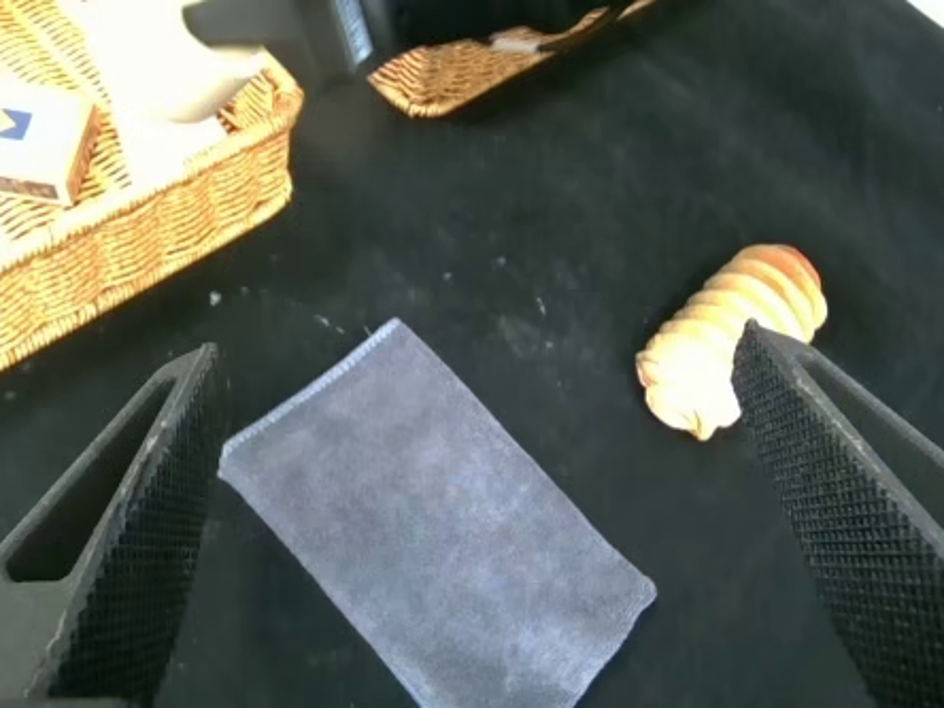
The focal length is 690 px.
Question: Can the hand, opened 30cm, get around the grey cloth?
Answer: yes

Question: how far away is the grey cloth from the camera in this shot
Give it in cm. Just the number.
Answer: 29.1

Question: From the image, estimate how long the grey cloth really is. Give it in cm. Just the number.
Answer: 17.8

Question: How far from the camera would you say the ridged bread roll at (762, 288) is (cm)? Just the number.
Answer: 38.0

